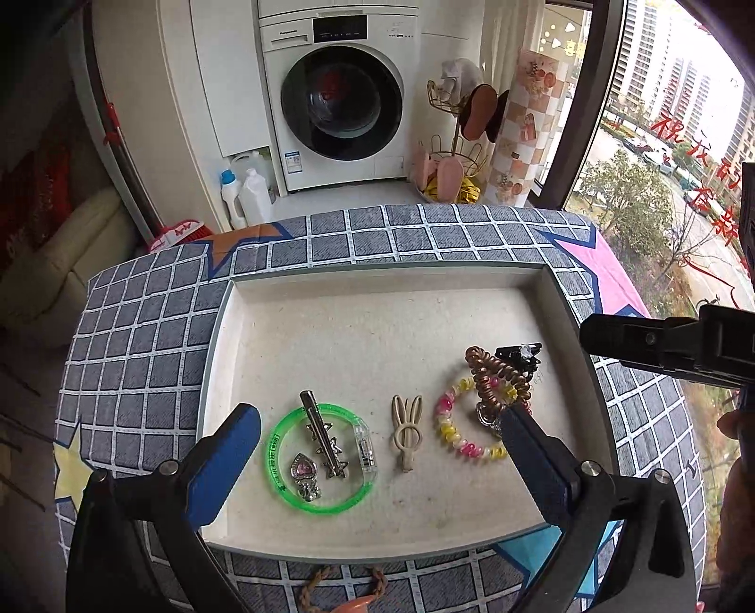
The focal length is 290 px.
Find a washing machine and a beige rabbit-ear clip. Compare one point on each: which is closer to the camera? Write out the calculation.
Washing machine: at (340, 90), depth ≈ 79.7 cm
Beige rabbit-ear clip: at (407, 434), depth ≈ 18.7 cm
Compare the depths: 18.7 < 79.7
Closer: beige rabbit-ear clip
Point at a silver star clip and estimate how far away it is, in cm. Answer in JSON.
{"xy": [324, 436], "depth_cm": 17.6}
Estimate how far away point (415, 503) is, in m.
0.164
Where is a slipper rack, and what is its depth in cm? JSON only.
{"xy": [455, 150], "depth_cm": 114.0}
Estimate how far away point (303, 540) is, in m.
0.148
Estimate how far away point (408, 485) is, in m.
0.171
